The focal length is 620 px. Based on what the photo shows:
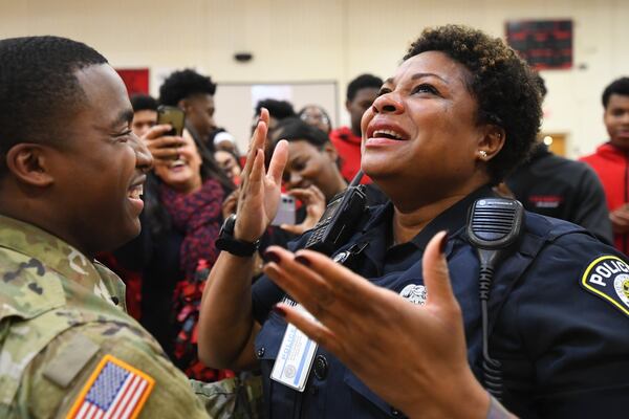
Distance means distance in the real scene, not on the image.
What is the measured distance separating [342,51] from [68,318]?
7.77m

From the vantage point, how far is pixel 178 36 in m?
8.03

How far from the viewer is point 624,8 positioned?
26.9ft

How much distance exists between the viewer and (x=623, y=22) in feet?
26.9

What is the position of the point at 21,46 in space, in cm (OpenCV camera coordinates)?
(-44, -24, 93)

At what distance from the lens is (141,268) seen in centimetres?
214

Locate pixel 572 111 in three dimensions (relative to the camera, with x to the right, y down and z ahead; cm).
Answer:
(347, -132, 832)

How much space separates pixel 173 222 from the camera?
7.50 ft

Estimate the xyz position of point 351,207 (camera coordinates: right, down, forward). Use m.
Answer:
(0.09, 0.00, 1.51)

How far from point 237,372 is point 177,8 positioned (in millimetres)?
7223

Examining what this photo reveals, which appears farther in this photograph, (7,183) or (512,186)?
(512,186)

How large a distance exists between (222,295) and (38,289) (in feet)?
2.20

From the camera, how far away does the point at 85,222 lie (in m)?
0.99

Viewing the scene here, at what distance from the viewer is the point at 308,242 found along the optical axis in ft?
4.85

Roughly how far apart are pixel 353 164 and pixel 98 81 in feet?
9.05

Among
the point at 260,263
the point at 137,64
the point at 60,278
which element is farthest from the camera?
the point at 137,64

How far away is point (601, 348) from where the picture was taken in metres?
1.01

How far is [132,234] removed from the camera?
3.56 ft

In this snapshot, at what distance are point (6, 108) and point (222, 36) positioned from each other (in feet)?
24.8

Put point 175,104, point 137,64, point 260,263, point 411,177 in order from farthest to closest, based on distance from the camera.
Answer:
point 137,64 → point 175,104 → point 260,263 → point 411,177

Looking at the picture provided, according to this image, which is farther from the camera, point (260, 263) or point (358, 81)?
point (358, 81)

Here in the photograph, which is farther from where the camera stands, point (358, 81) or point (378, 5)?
point (378, 5)

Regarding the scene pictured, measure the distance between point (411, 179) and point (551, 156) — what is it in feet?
5.62
